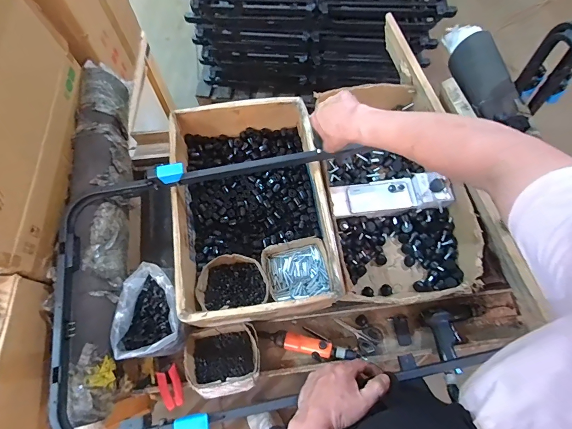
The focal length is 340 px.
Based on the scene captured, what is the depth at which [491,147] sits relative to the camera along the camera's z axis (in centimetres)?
40.4

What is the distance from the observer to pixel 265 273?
812 millimetres

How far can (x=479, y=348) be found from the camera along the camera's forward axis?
2.646 ft

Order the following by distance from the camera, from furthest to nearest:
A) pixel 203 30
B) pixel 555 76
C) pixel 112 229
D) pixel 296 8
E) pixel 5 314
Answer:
pixel 203 30 → pixel 296 8 → pixel 555 76 → pixel 112 229 → pixel 5 314

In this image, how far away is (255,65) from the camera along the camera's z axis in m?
1.665

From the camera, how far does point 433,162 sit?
0.470 meters

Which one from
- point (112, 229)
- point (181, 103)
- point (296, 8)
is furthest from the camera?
point (181, 103)

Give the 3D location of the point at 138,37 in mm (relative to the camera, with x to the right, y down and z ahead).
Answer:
(-512, -611, 1169)

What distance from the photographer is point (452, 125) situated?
0.447 meters

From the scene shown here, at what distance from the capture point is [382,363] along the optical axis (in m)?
0.819

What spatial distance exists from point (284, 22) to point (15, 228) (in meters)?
1.212

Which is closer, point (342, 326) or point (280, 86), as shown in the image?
point (342, 326)

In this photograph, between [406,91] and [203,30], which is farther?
[203,30]

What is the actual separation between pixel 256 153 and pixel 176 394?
24.78 inches

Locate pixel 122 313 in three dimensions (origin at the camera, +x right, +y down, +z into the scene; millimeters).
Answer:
(-336, 203, 695)

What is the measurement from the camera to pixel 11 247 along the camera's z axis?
0.627 metres

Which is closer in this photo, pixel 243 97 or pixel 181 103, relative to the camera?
pixel 243 97

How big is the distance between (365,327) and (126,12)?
1212mm

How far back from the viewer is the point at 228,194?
3.006ft

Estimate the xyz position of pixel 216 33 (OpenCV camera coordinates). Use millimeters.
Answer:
(-307, -801, 1497)

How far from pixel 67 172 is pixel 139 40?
0.638 metres

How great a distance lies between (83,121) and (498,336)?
116.4 centimetres

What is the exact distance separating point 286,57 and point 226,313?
4.352 ft
